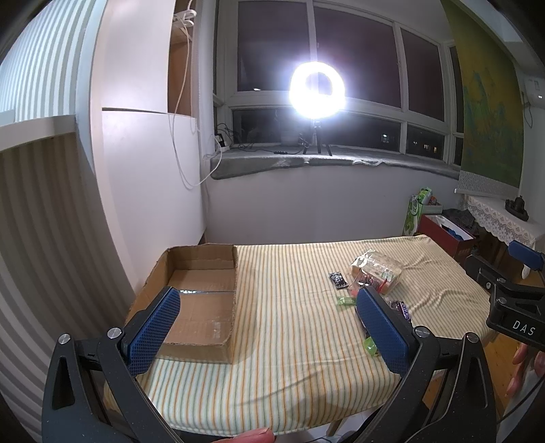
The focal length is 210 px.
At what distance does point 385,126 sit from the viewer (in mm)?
1466

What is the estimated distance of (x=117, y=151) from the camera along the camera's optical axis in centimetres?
29.3

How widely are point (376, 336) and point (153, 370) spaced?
30.4cm

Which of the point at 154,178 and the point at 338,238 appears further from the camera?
the point at 338,238

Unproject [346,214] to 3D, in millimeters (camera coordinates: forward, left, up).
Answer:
(980, -379, 58)

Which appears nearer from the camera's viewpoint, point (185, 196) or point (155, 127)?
point (155, 127)

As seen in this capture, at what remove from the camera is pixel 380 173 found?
2.920 ft

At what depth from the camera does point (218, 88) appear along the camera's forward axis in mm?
1274

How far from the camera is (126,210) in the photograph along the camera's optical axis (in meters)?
0.34

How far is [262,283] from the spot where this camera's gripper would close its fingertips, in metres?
0.30

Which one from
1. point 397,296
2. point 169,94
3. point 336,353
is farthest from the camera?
point 169,94

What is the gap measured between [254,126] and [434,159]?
1.81m

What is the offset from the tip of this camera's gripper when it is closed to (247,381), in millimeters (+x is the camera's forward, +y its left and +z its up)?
(92, 28, -172)

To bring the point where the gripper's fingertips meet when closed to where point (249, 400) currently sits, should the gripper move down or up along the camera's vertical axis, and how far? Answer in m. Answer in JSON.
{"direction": "down", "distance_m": 0.185}

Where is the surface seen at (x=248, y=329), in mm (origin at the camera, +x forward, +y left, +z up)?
(309, 34, -166)

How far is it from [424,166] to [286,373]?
1182mm

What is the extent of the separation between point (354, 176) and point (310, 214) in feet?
0.91

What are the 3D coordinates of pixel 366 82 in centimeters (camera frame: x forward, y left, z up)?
(130.8, -81.8, 120.9)

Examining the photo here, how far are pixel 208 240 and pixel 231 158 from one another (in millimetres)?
414

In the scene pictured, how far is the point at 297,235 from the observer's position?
1.01m

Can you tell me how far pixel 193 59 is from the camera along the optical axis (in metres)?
0.63

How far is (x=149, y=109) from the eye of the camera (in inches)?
15.38

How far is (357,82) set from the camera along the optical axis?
131.4 cm

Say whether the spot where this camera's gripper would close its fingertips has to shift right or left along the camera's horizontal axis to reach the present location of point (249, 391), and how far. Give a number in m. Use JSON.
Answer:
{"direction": "left", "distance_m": 0.026}

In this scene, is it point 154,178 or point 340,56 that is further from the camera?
point 340,56

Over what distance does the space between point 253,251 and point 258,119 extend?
1.28m

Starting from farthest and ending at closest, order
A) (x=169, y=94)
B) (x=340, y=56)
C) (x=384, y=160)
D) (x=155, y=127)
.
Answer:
(x=340, y=56) → (x=384, y=160) → (x=169, y=94) → (x=155, y=127)
